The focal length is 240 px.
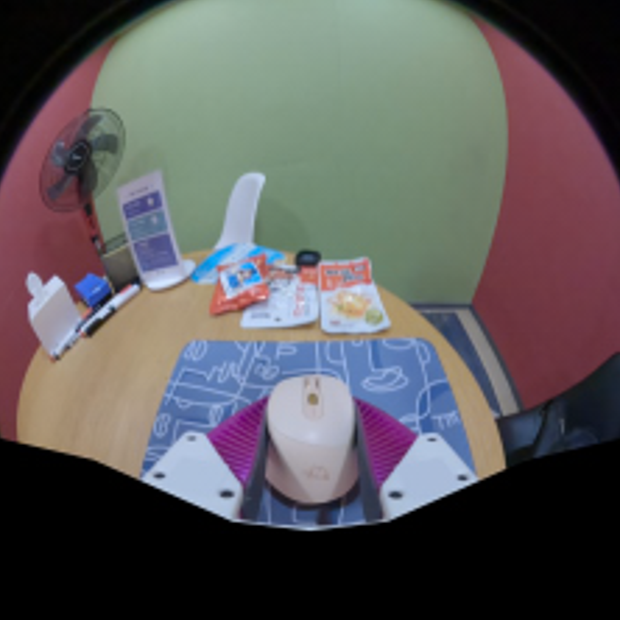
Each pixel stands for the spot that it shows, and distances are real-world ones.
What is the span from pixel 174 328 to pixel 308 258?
0.775ft

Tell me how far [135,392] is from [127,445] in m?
0.070

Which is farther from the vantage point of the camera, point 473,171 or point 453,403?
point 473,171

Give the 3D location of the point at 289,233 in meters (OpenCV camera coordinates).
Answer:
(-0.102, -0.375, 1.152)

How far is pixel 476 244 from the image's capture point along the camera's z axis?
1.140 metres

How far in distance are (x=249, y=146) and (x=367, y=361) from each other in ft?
3.410

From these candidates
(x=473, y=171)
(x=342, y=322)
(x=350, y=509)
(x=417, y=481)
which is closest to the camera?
(x=417, y=481)

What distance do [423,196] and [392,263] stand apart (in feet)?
1.331

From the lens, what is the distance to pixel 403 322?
0.300 m

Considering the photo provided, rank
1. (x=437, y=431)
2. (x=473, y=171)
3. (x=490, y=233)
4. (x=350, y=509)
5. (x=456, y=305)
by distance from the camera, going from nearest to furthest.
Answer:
(x=350, y=509) → (x=437, y=431) → (x=473, y=171) → (x=490, y=233) → (x=456, y=305)

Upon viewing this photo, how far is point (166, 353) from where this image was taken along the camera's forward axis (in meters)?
0.263

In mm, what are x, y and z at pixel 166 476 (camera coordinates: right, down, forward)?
(-54, 62, 62)

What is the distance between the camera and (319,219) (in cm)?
110.7

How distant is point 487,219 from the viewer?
1.030m

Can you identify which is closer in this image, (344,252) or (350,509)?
(350,509)

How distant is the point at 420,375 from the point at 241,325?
220 millimetres

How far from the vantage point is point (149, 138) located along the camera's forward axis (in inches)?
29.74

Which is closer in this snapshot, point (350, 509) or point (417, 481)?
point (417, 481)

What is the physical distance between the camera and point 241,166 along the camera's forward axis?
3.043ft

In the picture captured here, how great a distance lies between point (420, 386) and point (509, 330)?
4.137 feet

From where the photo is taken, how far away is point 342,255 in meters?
1.232

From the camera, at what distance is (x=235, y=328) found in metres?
0.299

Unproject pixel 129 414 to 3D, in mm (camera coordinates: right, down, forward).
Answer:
(-196, 114, 191)
